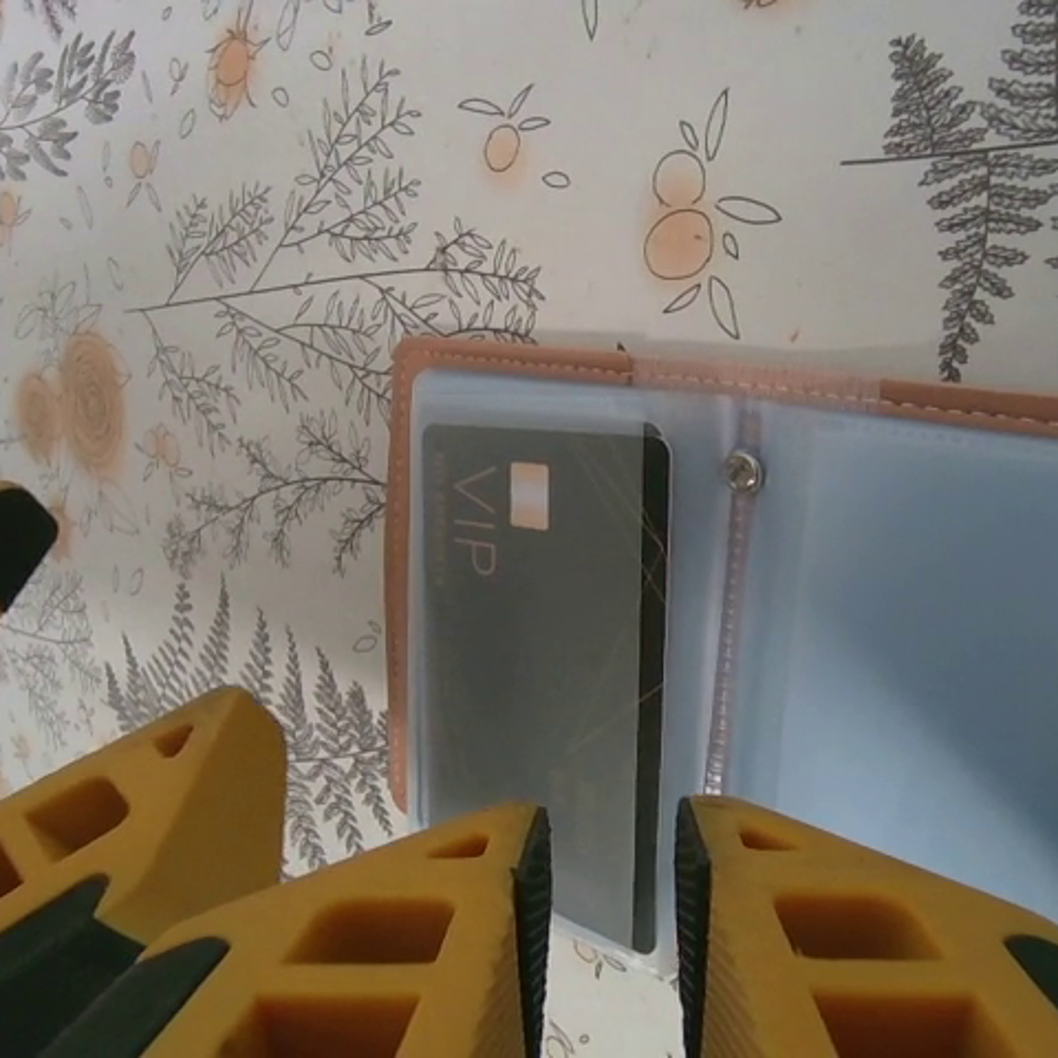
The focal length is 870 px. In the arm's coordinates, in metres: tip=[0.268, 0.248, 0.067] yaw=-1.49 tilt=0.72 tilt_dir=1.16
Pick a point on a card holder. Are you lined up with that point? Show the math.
Card holder: pixel (955, 644)
Where the gripper would land, going straight down: (819, 709)
Gap right in the picture ≈ 0.019 m
Gap up in the picture ≈ 0.013 m
Picture right, in the arm's axes = (cos(yaw), sin(yaw)) = (cos(-1.49), sin(-1.49)) = (0.081, -0.997)
Picture up, in the arm's axes = (-sin(yaw), cos(yaw)) = (0.997, 0.081)
Move = gap right × picture right + gap up × picture up = 0.019 × (0.081, -0.997) + 0.013 × (0.997, 0.081) = (0.014, -0.018) m
Target = tip + move = (0.268, 0.248) + (0.014, -0.018) = (0.282, 0.230) m
Distance to move = √(0.014² + (-0.018)²) = 0.023 m
Lined up (within 0.02 m)? 0.023 ≥ 0.02, so no
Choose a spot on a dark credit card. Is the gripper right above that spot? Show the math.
Dark credit card: pixel (545, 523)
Where the gripper would land, going straight down: (819, 709)
Gap right in the picture ≈ -0.044 m
Gap up in the picture ≈ 0.027 m
Picture right, in the arm's axes = (cos(yaw), sin(yaw)) = (cos(-1.49), sin(-1.49)) = (0.081, -0.997)
Picture up, in the arm's axes = (-sin(yaw), cos(yaw)) = (0.997, 0.081)
Move = gap right × picture right + gap up × picture up = -0.044 × (0.081, -0.997) + 0.027 × (0.997, 0.081) = (0.023, 0.046) m
Target = tip + move = (0.268, 0.248) + (0.023, 0.046) = (0.291, 0.294) m
Distance to move = √(0.023² + 0.046²) = 0.051 m
Lined up (within 0.02 m)? 0.051 ≥ 0.02, so no
